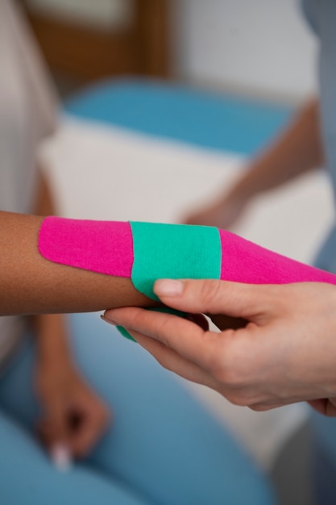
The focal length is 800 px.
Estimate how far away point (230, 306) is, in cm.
43.7
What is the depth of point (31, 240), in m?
0.455
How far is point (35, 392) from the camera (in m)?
0.669
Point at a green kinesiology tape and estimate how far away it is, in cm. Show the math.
Pixel: (173, 253)
Edge pixels: (134, 257), (221, 248)
Apparent span = √((221 - 134)² + (257 - 248)²) = 87 px
True span ≈ 5.0 cm
Depth = focal length · true span / apparent span = 800 · 5.0 / 87 = 46.0 cm
